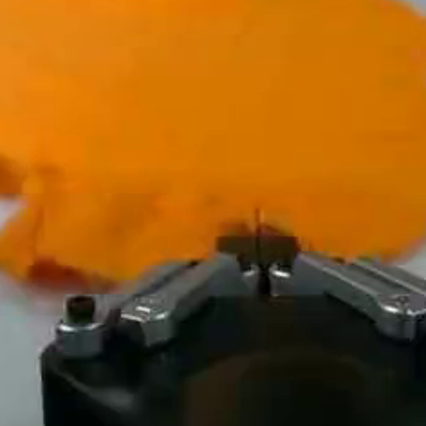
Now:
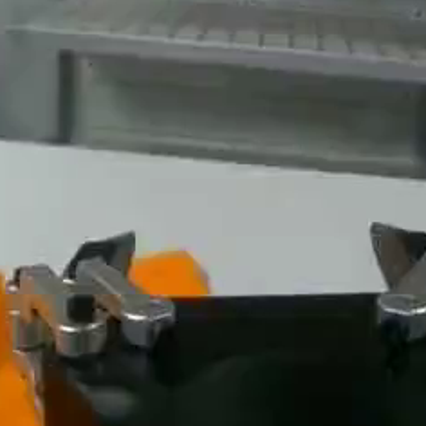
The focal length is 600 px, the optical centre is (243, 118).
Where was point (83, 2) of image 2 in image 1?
out of view
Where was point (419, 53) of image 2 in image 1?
out of view
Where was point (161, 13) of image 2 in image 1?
out of view
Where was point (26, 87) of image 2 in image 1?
out of view
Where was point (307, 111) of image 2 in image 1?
out of view
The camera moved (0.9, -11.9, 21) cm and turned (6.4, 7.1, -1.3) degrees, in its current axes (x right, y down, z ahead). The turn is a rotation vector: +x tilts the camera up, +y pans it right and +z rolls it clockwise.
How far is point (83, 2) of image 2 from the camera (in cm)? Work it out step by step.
Same point in image 1: out of view, so can't triangulate
Depth ≈ 134.0 cm
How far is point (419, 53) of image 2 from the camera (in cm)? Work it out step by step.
Same point in image 1: out of view, so can't triangulate
Depth ≈ 115.8 cm
